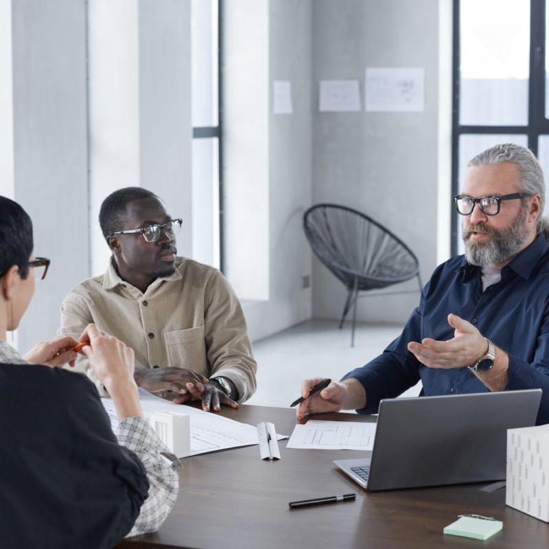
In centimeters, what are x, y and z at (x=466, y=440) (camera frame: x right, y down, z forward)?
(37, 32, 182)

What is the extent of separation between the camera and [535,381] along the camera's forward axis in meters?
2.17

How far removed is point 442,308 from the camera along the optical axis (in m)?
2.64

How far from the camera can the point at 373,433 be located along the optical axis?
87.3 inches

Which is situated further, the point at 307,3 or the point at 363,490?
the point at 307,3

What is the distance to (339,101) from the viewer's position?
7.36 metres

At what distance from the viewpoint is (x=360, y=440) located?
216cm

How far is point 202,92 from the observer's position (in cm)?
652

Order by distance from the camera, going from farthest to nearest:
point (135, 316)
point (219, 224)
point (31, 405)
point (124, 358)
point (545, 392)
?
point (219, 224) → point (135, 316) → point (545, 392) → point (124, 358) → point (31, 405)

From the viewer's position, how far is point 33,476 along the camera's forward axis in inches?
55.1

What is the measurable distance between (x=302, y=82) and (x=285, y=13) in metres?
0.58

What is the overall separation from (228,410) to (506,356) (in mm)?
746

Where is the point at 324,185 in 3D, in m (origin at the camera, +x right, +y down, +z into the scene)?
(0.39, -0.70, 7.49)

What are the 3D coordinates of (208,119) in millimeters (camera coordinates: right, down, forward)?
(-458, -1087, 6648)

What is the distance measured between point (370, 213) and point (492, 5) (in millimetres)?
1829

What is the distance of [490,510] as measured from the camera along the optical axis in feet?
5.64

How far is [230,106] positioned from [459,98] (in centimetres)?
187

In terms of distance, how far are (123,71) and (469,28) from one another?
11.3 feet

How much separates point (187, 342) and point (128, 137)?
2268 mm

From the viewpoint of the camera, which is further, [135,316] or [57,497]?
[135,316]

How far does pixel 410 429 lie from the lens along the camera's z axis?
1.75m

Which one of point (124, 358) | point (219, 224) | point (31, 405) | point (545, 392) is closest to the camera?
point (31, 405)

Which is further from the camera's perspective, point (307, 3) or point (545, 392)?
point (307, 3)
